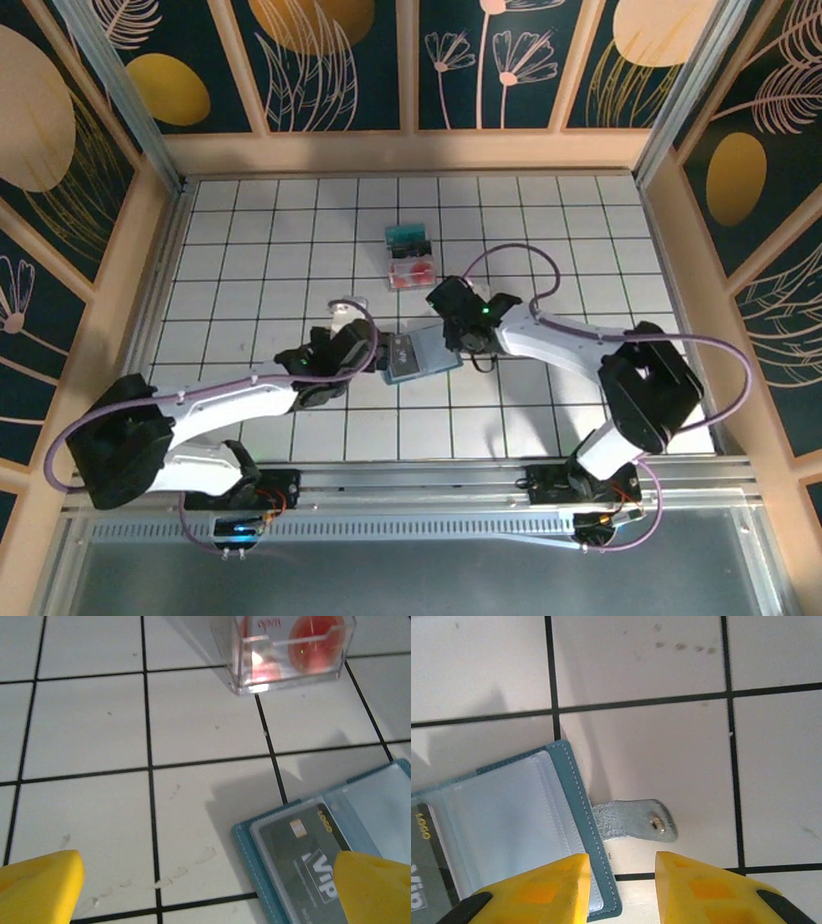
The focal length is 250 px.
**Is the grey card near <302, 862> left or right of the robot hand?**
right

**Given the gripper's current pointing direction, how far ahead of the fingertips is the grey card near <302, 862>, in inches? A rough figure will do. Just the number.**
2

